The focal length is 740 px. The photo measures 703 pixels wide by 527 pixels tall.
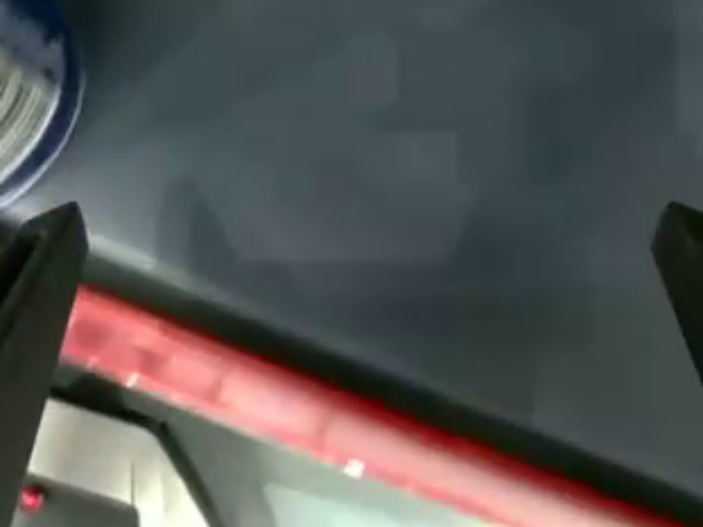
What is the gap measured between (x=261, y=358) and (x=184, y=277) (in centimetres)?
2.7

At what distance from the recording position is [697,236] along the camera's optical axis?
0.12 m

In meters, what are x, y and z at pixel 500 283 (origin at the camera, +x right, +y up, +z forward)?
(0.036, -0.005, 0.182)

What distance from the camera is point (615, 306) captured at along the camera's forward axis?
0.604 ft

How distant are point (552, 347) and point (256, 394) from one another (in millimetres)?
72

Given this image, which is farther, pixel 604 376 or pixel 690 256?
pixel 604 376

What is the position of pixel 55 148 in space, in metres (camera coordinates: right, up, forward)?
(-0.069, 0.027, 0.171)

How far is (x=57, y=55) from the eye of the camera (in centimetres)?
16.3

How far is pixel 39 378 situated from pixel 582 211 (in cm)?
13.2

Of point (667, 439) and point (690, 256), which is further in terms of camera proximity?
point (667, 439)

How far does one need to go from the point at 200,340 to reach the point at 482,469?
0.07m

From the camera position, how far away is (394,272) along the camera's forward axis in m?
0.18

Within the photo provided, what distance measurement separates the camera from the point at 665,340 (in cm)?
18.4

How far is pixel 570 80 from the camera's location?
18.8 cm

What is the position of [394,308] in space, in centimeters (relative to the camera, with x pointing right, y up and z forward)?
(1.0, -1.1, 17.9)

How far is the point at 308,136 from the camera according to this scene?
0.18 meters

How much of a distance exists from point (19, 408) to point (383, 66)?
0.400 ft

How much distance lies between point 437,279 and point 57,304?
0.312ft

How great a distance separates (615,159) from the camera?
187 mm

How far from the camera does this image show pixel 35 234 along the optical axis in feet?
0.36
